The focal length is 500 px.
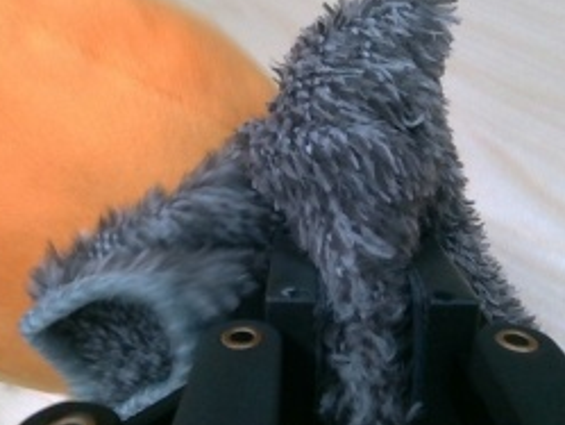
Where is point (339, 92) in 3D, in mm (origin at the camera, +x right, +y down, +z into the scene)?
(10, -20, 83)

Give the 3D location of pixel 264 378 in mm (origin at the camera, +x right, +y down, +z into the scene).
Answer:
(-2, 21, 61)

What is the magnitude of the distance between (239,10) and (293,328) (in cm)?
23.1

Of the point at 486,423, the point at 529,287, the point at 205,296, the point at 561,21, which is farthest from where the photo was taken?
the point at 561,21

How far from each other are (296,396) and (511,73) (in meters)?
0.189

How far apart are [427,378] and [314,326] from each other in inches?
0.76

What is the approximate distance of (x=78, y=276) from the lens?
9.2cm

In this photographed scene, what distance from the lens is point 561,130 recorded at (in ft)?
0.620

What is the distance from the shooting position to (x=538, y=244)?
164 mm

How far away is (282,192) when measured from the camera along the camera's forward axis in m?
0.085

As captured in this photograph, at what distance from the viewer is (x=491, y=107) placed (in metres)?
0.201

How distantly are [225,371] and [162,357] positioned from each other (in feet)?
0.099

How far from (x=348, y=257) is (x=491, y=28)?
19.6 cm

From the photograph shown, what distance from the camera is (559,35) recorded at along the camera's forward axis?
21.9 centimetres

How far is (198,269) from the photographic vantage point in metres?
0.088

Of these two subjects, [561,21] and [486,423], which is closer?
[486,423]

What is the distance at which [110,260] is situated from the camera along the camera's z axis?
0.092 meters

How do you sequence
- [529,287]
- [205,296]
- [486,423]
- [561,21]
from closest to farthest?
[486,423] < [205,296] < [529,287] < [561,21]

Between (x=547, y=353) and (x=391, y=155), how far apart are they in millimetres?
37

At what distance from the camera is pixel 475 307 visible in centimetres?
7.1

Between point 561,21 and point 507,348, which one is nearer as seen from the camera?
point 507,348

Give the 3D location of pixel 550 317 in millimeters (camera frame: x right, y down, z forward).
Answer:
(84, 33, 149)

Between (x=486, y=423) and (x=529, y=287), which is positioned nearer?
(x=486, y=423)
